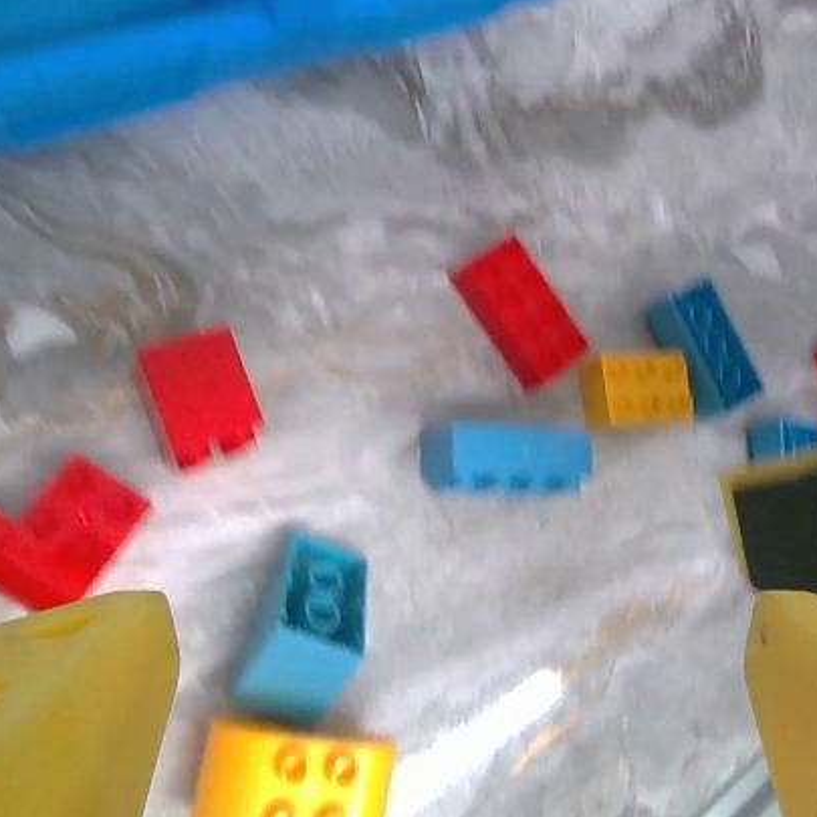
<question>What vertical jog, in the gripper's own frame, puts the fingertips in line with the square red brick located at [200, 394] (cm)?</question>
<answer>The up/down move of the end effector in its own frame that lines it up with the square red brick located at [200, 394] is 6.0 centimetres down.</answer>
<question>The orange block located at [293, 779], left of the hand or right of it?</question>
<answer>Pretty sure it's left.</answer>
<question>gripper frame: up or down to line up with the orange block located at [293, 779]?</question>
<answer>To aim directly at the orange block located at [293, 779], the end effector must shift, in its own frame, down.</answer>
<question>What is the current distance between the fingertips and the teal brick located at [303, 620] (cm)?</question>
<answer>About 18.7 centimetres from the teal brick located at [303, 620].</answer>
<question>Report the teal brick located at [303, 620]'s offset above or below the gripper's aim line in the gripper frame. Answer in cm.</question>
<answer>For the arm to point straight at the teal brick located at [303, 620], its up/down shift in the tool frame is 12.7 centimetres down.</answer>
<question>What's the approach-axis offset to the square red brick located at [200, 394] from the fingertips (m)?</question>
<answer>0.163 metres.</answer>
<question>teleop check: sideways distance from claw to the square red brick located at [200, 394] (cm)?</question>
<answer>8.7 centimetres to the left, approximately.</answer>
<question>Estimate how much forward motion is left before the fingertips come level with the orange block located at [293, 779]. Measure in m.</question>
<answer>I'd say 0.088 metres.</answer>
